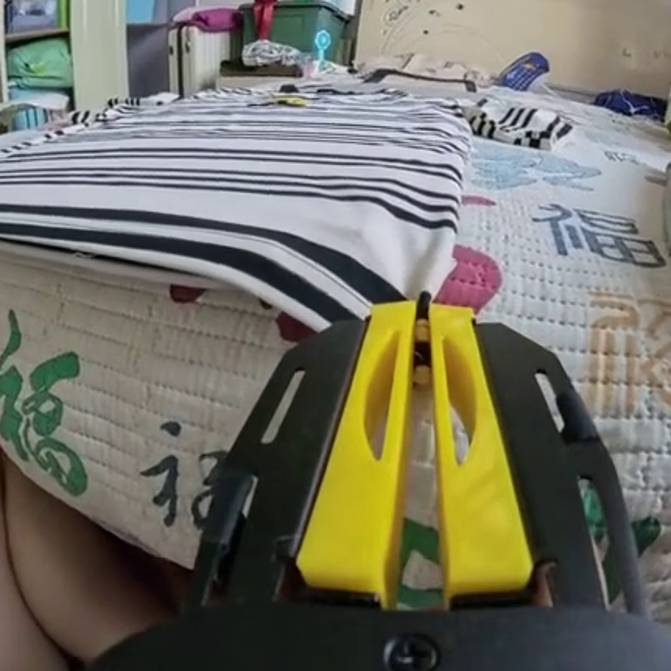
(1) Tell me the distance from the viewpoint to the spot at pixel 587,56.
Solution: Its depth is about 3.15 m.
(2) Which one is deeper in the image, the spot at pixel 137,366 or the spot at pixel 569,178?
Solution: The farther one is the spot at pixel 569,178.
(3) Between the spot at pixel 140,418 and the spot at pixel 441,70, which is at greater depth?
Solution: It would be the spot at pixel 441,70.
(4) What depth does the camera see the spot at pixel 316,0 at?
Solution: 3.30 m or so.
